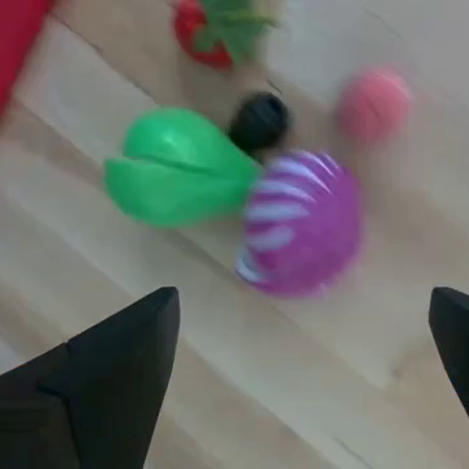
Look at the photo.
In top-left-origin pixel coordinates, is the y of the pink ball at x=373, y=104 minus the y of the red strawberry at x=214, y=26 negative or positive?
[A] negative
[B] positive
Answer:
B
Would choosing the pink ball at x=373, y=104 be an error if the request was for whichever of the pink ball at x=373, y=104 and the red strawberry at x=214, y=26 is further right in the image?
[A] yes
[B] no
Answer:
B
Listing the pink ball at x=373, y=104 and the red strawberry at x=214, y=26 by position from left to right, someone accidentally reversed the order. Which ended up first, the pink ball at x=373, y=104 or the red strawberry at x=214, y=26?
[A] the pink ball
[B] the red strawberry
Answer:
A
